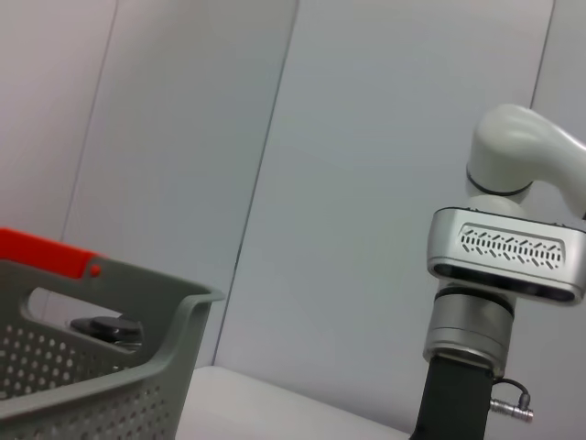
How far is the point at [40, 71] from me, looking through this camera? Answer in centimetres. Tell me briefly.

49.8 cm, roughly.

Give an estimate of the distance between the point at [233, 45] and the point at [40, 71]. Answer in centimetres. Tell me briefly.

Estimated: 33.7 cm.

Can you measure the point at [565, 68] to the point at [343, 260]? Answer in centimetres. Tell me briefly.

It's about 42.7 cm.

